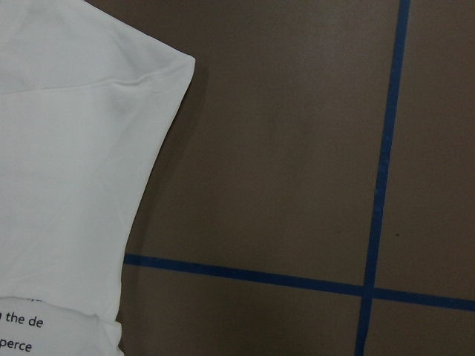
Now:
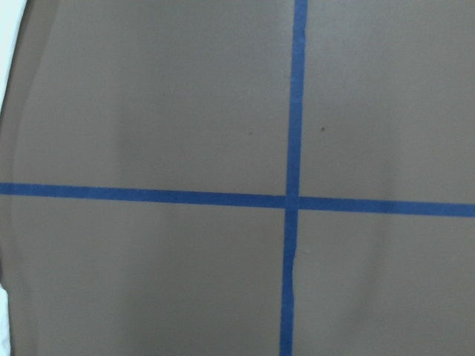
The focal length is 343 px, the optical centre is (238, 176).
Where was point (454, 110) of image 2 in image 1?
out of view
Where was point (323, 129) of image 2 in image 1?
[397, 234]
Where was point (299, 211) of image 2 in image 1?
[373, 299]
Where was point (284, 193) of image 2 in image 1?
[362, 284]
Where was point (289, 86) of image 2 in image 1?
[373, 197]
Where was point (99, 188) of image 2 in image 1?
[207, 265]
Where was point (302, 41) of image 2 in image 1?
[387, 161]
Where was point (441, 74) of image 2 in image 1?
out of view
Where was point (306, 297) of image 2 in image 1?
out of view
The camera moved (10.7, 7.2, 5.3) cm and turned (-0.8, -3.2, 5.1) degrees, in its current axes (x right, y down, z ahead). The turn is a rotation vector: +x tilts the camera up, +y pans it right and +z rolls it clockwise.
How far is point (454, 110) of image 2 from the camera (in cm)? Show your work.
Same point in image 1: out of view, so can't triangulate
Estimated depth ~ 25.4 cm
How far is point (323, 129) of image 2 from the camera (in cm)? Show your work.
Same point in image 1: (397, 234)
Lens distortion: small
Corrected for the turn = (397, 234) rotated by (0.8, 3.2, -5.1) degrees = (425, 215)
Parallax in x = 425 - 323 = 102 px
Pixels from centre = 425 - 238 = 187 px
Depth = (focal length * move right - pixels from centre * move ahead) / parallax = (343 * 10.7 - 187 * 5.3) / 102 = (3670.1 - 991.1) / 102 = 2679 / 102 = 26.3 cm
